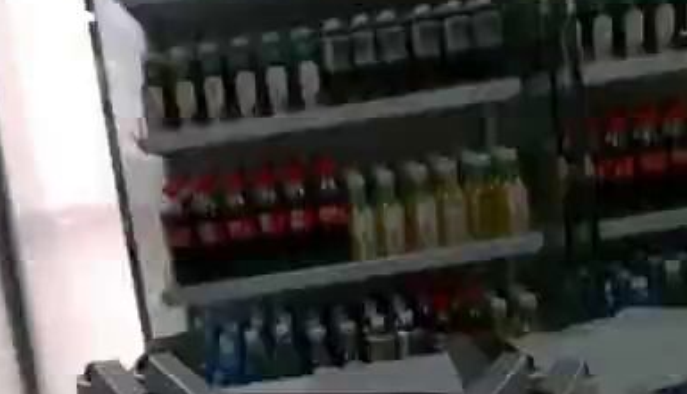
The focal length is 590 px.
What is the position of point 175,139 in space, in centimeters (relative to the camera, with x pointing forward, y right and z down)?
(132.4, -38.7, -13.1)

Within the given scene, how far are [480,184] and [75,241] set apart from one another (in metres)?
1.370

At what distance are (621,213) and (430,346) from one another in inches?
21.22

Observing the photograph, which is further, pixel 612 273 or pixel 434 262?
pixel 612 273

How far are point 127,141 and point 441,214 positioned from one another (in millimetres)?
731

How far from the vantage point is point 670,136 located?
4.705 ft

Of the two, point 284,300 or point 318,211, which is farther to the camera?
point 284,300

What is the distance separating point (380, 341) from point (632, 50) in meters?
0.897

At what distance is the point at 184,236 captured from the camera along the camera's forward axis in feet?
4.401

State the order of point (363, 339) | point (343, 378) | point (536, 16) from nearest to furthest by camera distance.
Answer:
point (343, 378)
point (536, 16)
point (363, 339)

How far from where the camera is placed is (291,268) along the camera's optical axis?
135.4cm

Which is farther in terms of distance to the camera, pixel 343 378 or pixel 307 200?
pixel 307 200

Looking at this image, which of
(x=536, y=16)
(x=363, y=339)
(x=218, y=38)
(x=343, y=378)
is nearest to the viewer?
(x=343, y=378)

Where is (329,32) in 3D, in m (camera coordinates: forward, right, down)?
(1.368, -0.036, -0.380)

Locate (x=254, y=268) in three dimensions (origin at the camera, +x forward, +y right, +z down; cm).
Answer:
(136.1, -21.0, 16.6)

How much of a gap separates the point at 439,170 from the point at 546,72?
310 mm

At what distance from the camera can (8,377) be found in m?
1.979

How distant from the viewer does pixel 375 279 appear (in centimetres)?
159.3

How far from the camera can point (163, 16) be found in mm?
1494

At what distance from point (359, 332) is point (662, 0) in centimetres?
104.7

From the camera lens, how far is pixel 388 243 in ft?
4.530

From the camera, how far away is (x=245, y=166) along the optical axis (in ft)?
5.184

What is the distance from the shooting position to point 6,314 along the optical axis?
191.6cm
